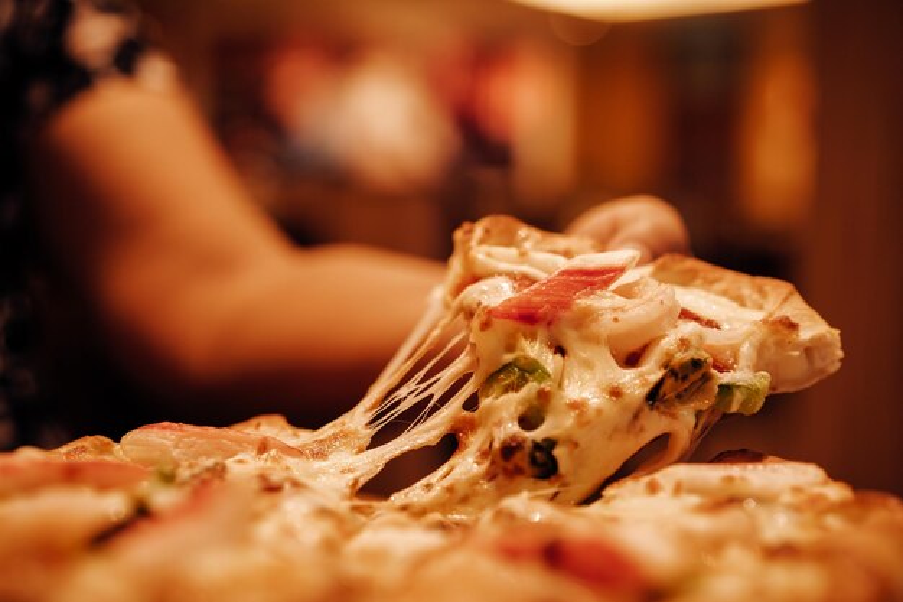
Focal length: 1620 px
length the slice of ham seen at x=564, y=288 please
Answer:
~4.8 cm.
